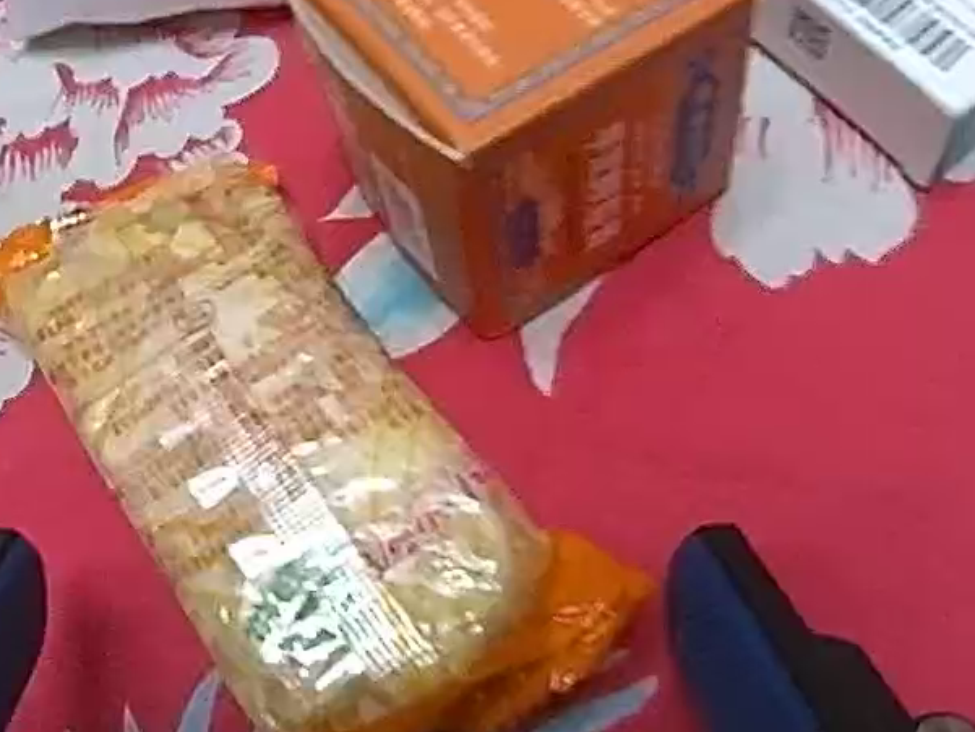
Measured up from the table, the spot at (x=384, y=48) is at 0.044 meters.
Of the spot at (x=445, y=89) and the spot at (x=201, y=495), the spot at (x=445, y=89) is higher.
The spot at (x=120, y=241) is 0.018 meters above the table.
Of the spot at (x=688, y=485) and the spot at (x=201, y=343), the spot at (x=201, y=343) is higher.
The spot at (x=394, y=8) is 0.045 meters above the table.
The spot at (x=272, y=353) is 0.021 meters above the table.
